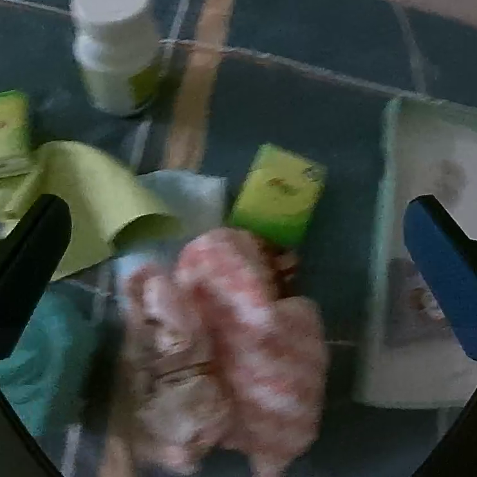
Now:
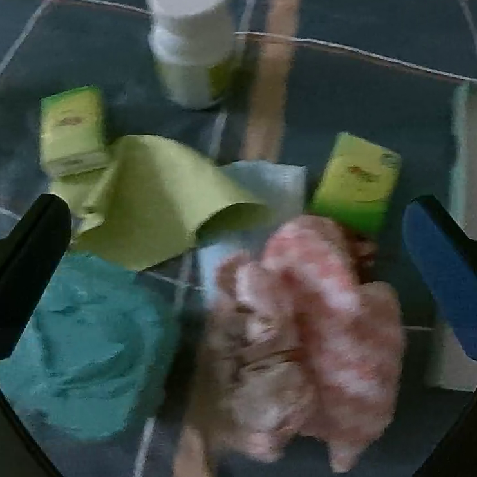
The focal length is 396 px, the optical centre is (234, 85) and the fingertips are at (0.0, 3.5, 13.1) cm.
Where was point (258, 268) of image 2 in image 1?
[169, 280]
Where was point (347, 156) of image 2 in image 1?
[269, 169]
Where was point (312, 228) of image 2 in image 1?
[227, 241]
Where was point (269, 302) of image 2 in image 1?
[178, 315]
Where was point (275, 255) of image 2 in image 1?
[189, 268]
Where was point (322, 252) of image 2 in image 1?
[236, 266]
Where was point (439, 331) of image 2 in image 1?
[365, 346]
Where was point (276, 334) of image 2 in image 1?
[187, 347]
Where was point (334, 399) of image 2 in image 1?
[252, 414]
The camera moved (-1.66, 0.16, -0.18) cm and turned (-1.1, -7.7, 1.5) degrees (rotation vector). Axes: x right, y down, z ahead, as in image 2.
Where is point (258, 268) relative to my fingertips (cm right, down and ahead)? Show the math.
Same point in image 1: (169, 280)
Lens distortion: too large to triangulate
Depth by eye ≈ 16.3 cm
Right of the camera ≈ 1.1 cm
Down from the camera ≈ 8.2 cm
Offset = (right, down, depth) − fingertips = (1.1, 8.2, 16.3) − (0.0, 3.5, 13.1) = (1.1, 4.7, 3.2) cm
Between the fingers? no
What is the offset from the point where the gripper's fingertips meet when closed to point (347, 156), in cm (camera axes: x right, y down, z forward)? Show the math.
Same point in image 1: (269, 169)
Lens distortion: too large to triangulate
Depth by eye ≈ 24.6 cm
Right of the camera ≈ 7.3 cm
Down from the camera ≈ 4.6 cm
Offset = (right, down, depth) − fingertips = (7.3, 4.6, 24.6) − (0.0, 3.5, 13.1) = (7.3, 1.1, 11.5) cm
Between the fingers? no
